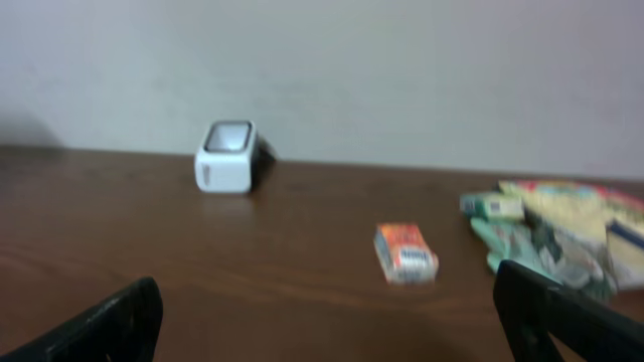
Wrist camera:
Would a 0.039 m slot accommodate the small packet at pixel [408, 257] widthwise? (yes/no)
No.
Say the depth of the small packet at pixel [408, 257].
Approx. 350 mm.
